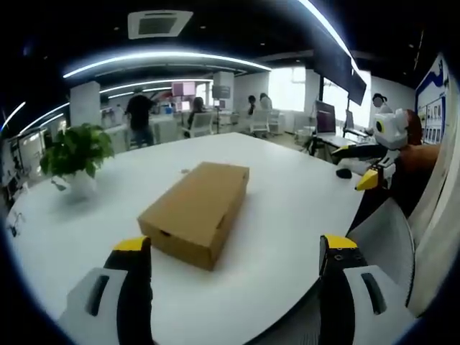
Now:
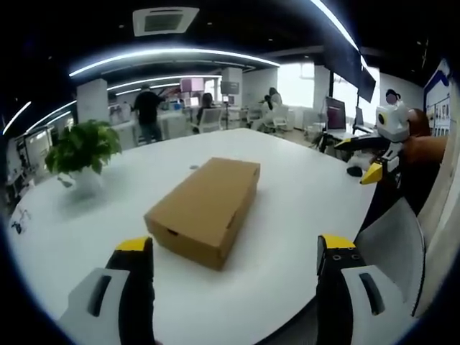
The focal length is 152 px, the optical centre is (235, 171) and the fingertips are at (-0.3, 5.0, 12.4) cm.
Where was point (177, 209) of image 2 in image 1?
[169, 211]
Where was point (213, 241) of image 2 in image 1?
[203, 241]
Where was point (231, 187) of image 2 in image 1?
[221, 190]
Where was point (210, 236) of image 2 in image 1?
[201, 236]
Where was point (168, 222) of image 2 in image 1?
[161, 224]
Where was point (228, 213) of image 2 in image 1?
[218, 214]
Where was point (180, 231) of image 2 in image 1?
[172, 233]
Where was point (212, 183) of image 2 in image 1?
[202, 186]
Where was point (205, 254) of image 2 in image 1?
[196, 254]
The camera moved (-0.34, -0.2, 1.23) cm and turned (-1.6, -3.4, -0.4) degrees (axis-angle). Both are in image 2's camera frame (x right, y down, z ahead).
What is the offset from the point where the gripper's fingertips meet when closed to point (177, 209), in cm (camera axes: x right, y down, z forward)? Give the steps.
In image 1: (169, 211)
Lens distortion: small
Without the rotation = (169, 211) rotated by (1.6, 3.4, 0.4) degrees = (180, 205)
Shift in y = 205 - 209 = -4 px, too small to triangulate
Depth ≈ 25.9 cm
Right of the camera ≈ -10.6 cm
Down from the camera ≈ 7.0 cm
From the fingertips = (right, down, depth) - fingertips = (-10.6, 7.0, 25.9) - (-0.3, 5.0, 12.4) = (-10.3, 2.0, 13.5) cm
Between the fingers? no
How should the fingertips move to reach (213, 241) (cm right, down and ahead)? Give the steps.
In image 1: (203, 241)
Lens distortion: small
Without the rotation = (203, 241) rotated by (1.6, 3.4, 0.4) degrees = (212, 235)
Shift in y = 235 - 241 = -6 px, too small to triangulate
Depth ≈ 20.1 cm
Right of the camera ≈ -3.2 cm
Down from the camera ≈ 10.1 cm
From the fingertips = (right, down, depth) - fingertips = (-3.2, 10.1, 20.1) - (-0.3, 5.0, 12.4) = (-2.9, 5.1, 7.7) cm
Between the fingers? no
